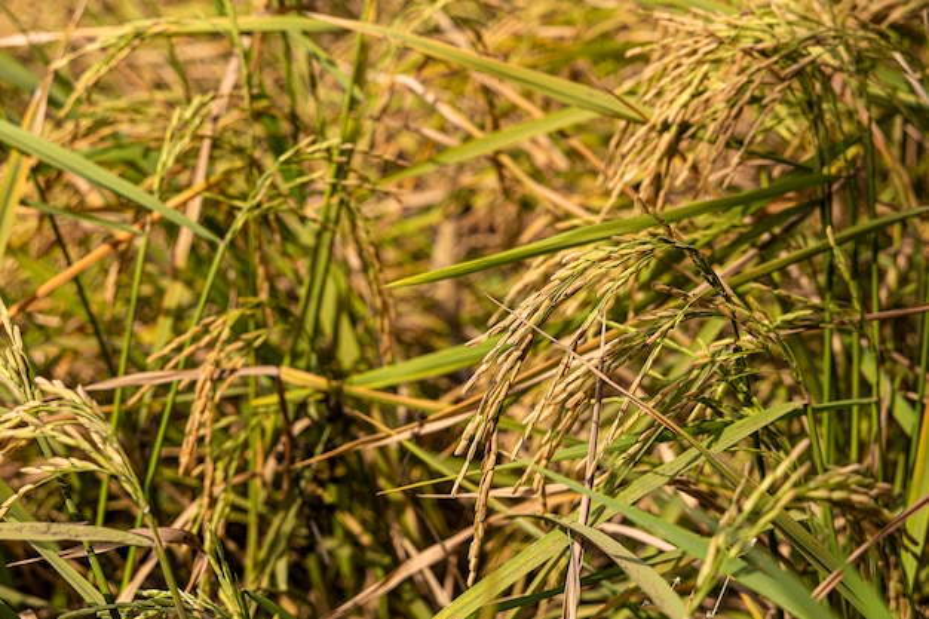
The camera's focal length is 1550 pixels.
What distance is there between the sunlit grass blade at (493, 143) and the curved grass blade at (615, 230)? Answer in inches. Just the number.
5.3

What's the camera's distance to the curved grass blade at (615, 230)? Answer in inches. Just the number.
20.4

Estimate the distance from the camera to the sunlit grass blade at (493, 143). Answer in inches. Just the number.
25.2

